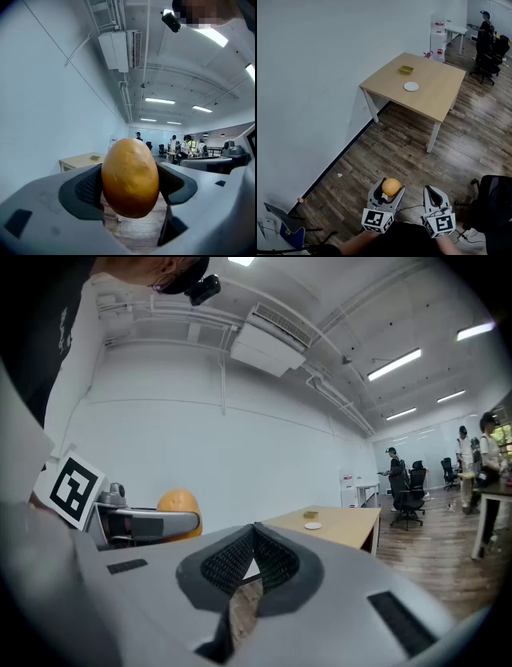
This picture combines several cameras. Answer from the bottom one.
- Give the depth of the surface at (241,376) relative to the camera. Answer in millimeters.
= 1499
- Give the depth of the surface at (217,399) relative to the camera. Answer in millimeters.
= 1251
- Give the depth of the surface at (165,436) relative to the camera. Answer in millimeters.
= 936
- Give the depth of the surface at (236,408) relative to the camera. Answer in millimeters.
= 1353
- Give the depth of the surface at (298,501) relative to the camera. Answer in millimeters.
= 1575
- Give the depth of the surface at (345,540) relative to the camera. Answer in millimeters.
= 581
